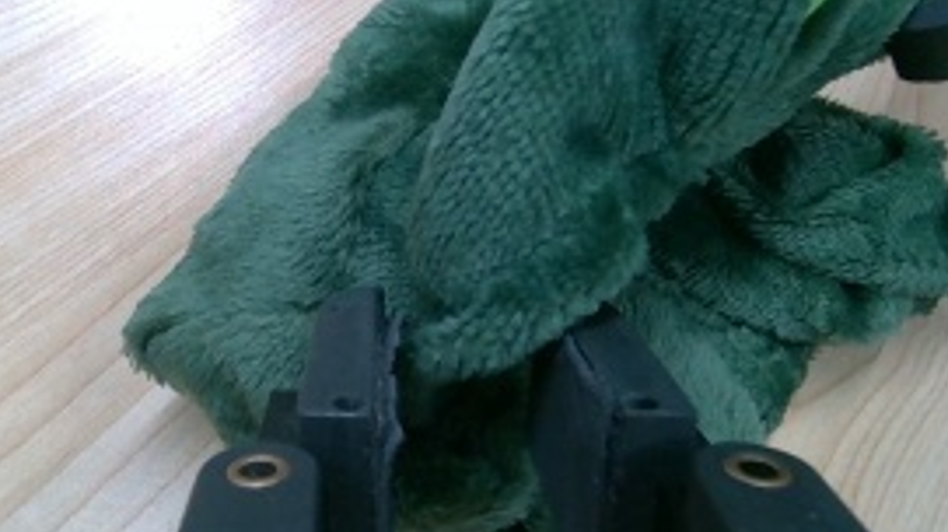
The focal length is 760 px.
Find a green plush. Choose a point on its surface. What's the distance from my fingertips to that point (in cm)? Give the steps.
Where the fingertips would meet: pixel (450, 351), depth ~ 11.2 cm
Green plush: pixel (564, 148), depth ~ 8.5 cm
Ahead = object depth - fingertip depth = 8.5 - 11.2 = -2.7 cm
Right of the fingertips ~ 1.0 cm
Down from the fingertips ~ -2.4 cm
Distance = sqrt(ahead**2 + right**2 + down**2) = sqrt((-2.7)**2 + 1.0**2 + (-2.4)**2) = 3.7 cm
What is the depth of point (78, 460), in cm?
15.1
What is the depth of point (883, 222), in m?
0.142
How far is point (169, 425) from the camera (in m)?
0.155
